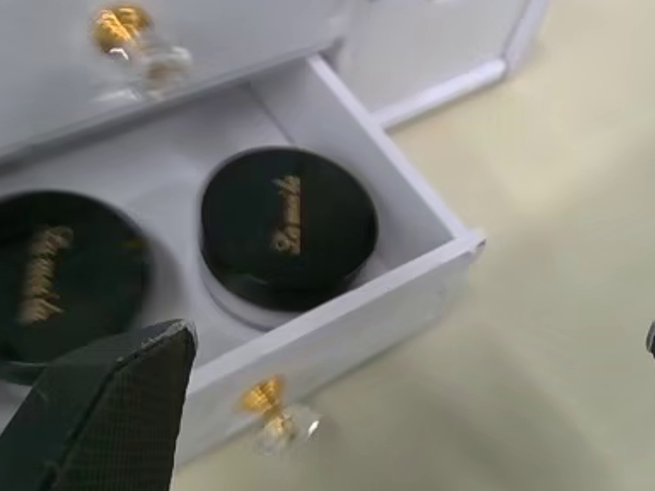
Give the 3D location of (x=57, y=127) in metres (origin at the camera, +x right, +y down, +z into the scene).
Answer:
(-0.063, -0.028, 0.163)

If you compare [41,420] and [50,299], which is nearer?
[41,420]

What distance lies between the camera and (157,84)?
6.79 inches

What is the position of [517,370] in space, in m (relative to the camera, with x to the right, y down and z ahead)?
(0.069, 0.045, 0.235)

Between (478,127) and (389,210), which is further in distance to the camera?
(478,127)

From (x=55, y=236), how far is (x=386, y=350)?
0.113 meters

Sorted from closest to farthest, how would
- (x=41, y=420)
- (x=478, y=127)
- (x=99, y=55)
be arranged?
(x=41, y=420) → (x=99, y=55) → (x=478, y=127)

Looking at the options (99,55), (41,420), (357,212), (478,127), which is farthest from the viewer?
(478,127)

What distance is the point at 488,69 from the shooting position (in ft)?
1.005

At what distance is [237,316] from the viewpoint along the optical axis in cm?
19.1

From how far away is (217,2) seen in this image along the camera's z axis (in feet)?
0.551

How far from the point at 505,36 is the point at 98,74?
19.9 cm

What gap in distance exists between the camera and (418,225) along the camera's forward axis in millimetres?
206

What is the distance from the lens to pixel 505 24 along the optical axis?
0.293 m

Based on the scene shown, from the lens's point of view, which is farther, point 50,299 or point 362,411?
point 362,411

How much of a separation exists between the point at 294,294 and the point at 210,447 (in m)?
0.055

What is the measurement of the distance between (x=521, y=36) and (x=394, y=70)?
3.24 inches

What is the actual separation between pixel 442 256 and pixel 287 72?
8.3 cm

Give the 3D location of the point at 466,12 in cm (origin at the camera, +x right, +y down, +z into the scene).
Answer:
(5.5, -9.2, 26.7)

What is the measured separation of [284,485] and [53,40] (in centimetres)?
13.2

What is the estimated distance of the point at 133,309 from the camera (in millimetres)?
170

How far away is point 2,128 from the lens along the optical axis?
156mm

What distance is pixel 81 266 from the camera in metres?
0.172
